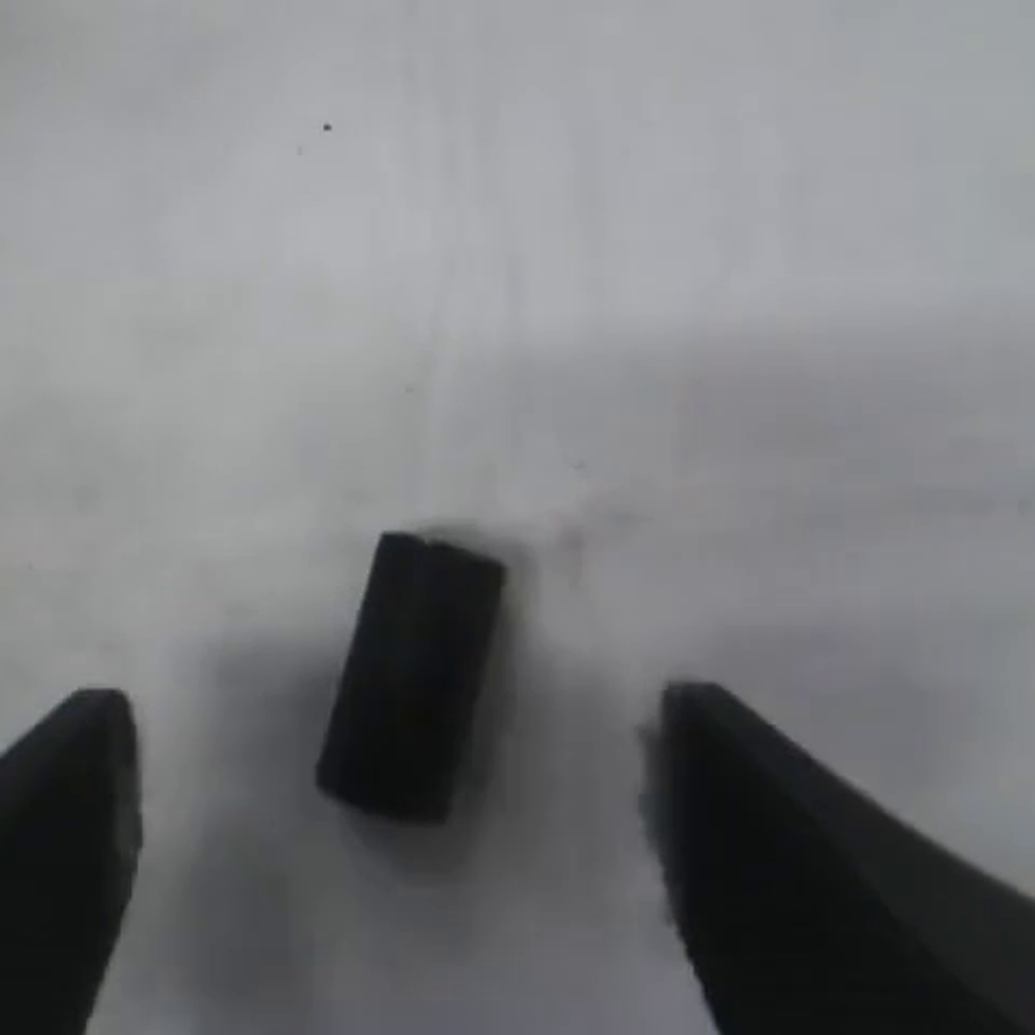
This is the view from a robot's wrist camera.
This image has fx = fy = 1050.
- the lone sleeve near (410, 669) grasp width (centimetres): 1.9
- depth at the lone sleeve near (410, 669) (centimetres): 13.5
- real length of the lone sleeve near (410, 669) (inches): 1.4
